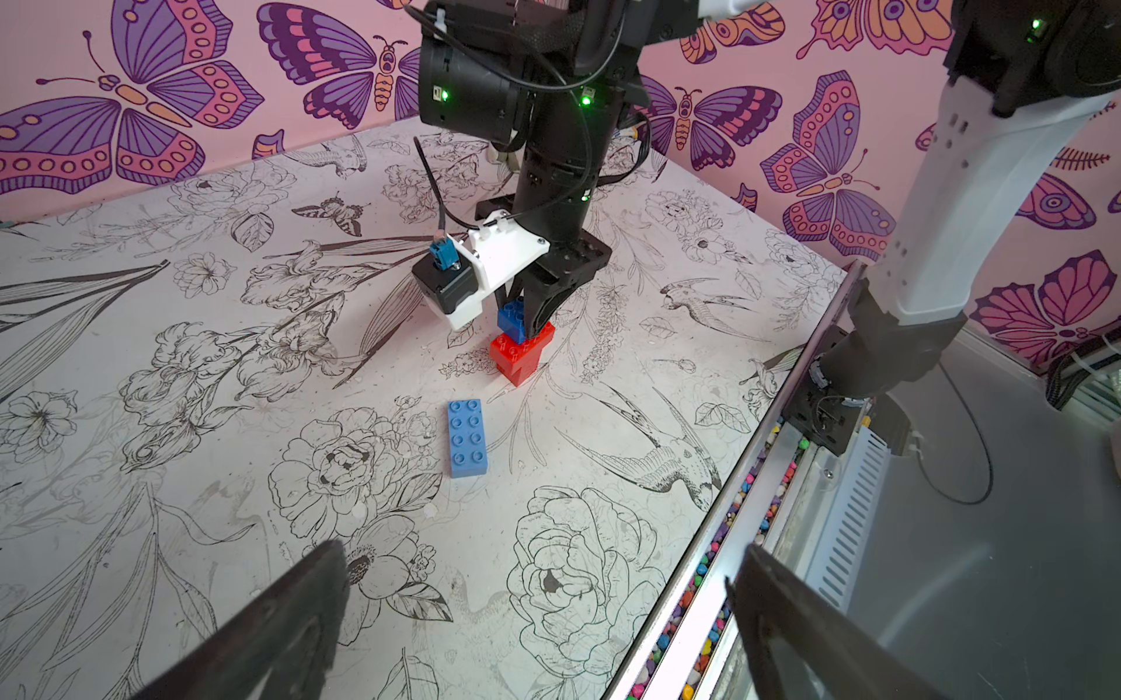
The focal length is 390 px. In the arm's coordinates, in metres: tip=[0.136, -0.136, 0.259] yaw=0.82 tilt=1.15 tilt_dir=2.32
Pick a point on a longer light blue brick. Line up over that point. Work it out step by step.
Longer light blue brick: pixel (467, 438)
Going straight down, the gripper lands at: (485, 641)
Error right in the image ≈ -0.031 m
Error up in the image ≈ 0.138 m
Image right, in the arm's axes = (cos(yaw), sin(yaw)) = (cos(0.82), sin(0.82)) = (0.682, 0.731)
Image up, in the arm's axes = (-sin(yaw), cos(yaw)) = (-0.731, 0.682)
Move = error right × image right + error up × image up = -0.031 × (0.682, 0.731) + 0.138 × (-0.731, 0.682) = (-0.122, 0.071) m
Goal = tip + move = (0.136, -0.136) + (-0.122, 0.071) = (0.014, -0.065) m
Length of the move = √((-0.122)² + 0.071²) = 0.141 m
Lined up before the move (within 0.02 m)? 0.141 ≥ 0.02, so no
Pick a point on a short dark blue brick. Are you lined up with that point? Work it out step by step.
Short dark blue brick: pixel (512, 318)
Going straight down, the gripper lands at: (485, 641)
Error right in the image ≈ -0.001 m
Error up in the image ≈ 0.226 m
Image right, in the arm's axes = (cos(yaw), sin(yaw)) = (cos(0.82), sin(0.82)) = (0.682, 0.731)
Image up, in the arm's axes = (-sin(yaw), cos(yaw)) = (-0.731, 0.682)
Move = error right × image right + error up × image up = -0.001 × (0.682, 0.731) + 0.226 × (-0.731, 0.682) = (-0.166, 0.153) m
Goal = tip + move = (0.136, -0.136) + (-0.166, 0.153) = (-0.030, 0.017) m
Length of the move = √((-0.166)² + 0.153²) = 0.226 m
Lined up (within 0.02 m)? 0.226 ≥ 0.02, so no
